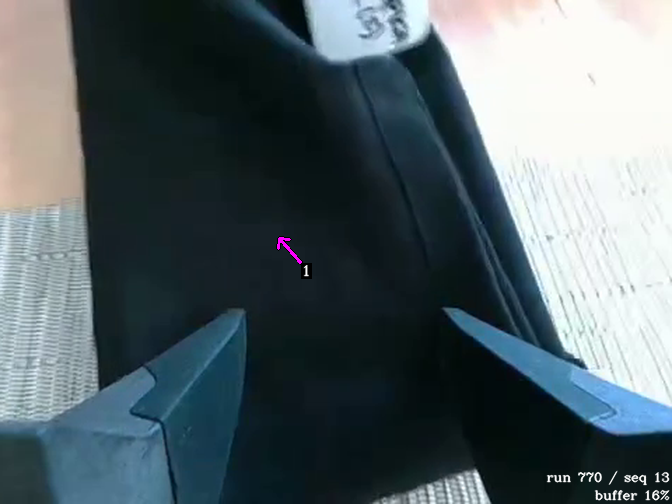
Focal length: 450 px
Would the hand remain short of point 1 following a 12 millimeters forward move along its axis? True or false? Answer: true
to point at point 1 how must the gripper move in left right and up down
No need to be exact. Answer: left: 18 millimeters, then up: 14 millimeters
